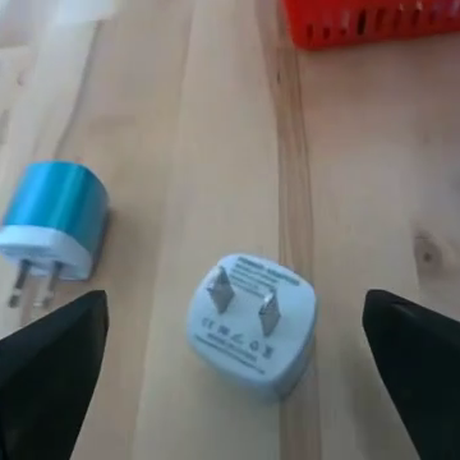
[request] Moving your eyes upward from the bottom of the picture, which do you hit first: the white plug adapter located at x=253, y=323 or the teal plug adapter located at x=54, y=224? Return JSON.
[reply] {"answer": "the white plug adapter"}
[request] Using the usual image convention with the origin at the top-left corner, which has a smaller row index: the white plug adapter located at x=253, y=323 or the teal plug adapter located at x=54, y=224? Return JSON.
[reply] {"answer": "the teal plug adapter"}
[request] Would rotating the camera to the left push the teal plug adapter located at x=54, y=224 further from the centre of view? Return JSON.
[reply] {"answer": "no"}
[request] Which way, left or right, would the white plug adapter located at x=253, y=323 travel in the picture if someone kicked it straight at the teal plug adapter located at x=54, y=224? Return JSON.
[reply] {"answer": "left"}
